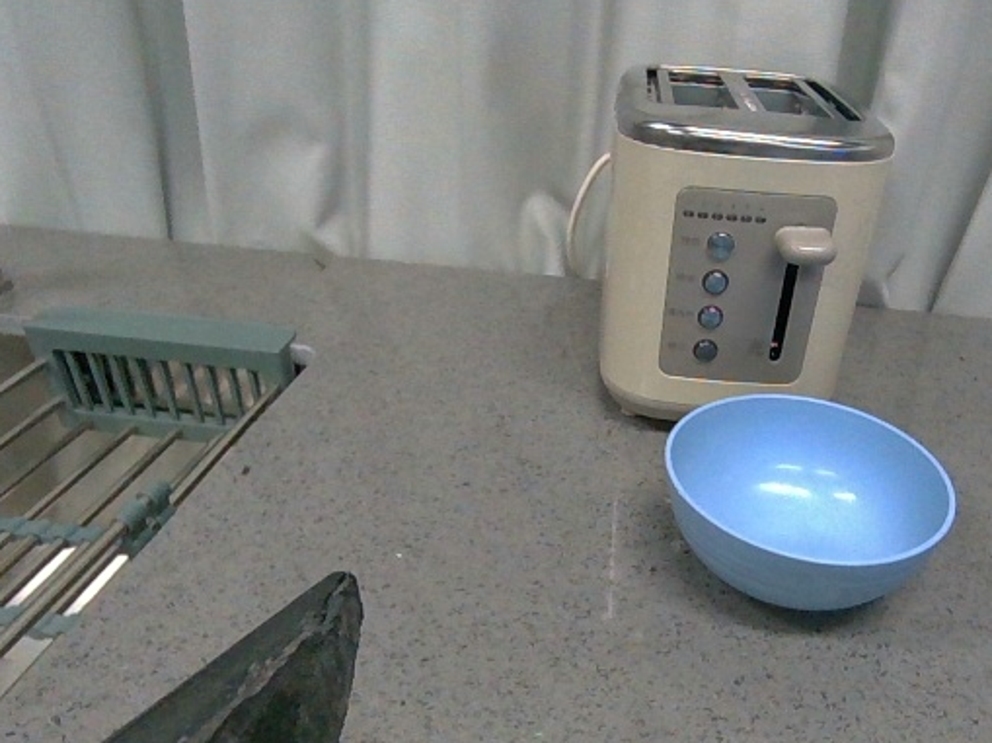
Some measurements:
After turning this image 90 degrees to the left, is the cream two-slot toaster in the top or bottom half?
top
If the camera pans steadily, which direction, right or left, makes the cream two-slot toaster drop out of view soonest?
left
